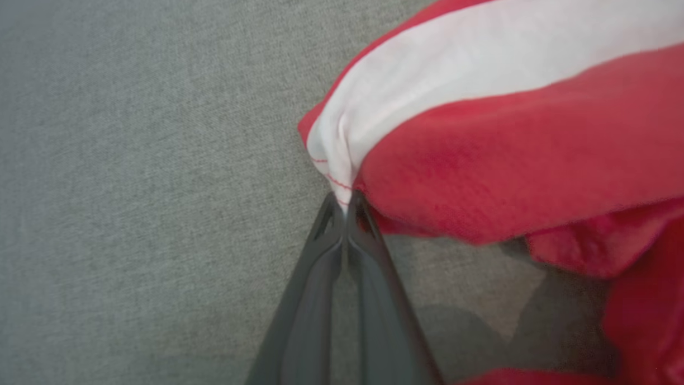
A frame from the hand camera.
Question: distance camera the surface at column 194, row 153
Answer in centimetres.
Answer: About 10.5 centimetres.

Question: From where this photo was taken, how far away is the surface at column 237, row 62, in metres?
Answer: About 0.110 metres.

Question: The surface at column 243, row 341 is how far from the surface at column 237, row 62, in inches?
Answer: About 4.2 inches.

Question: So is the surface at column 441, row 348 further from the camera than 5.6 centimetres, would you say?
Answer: Yes.

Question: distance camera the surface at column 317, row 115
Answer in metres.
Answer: About 0.100 metres.

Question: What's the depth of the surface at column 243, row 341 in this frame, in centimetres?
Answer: About 9.3 centimetres.

